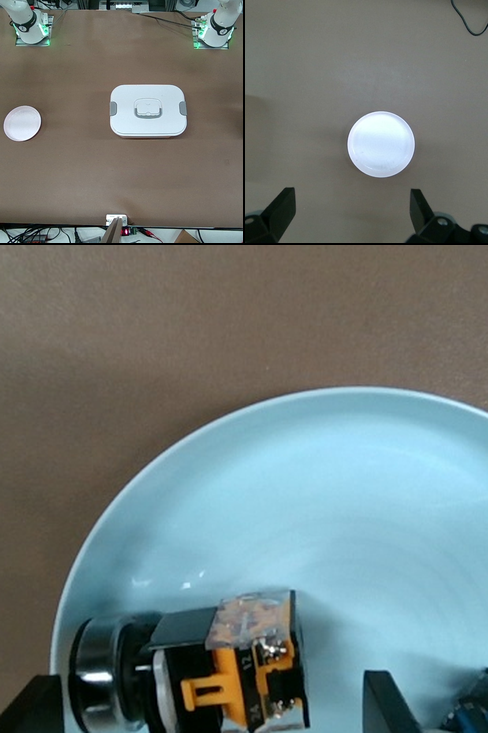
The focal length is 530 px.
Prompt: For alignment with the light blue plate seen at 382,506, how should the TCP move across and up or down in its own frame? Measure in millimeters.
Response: right: 53 millimetres, then up: 54 millimetres

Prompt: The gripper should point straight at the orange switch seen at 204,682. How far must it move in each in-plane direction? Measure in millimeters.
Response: left: 2 millimetres, then up: 10 millimetres

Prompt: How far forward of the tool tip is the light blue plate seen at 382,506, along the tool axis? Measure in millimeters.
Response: 11 millimetres

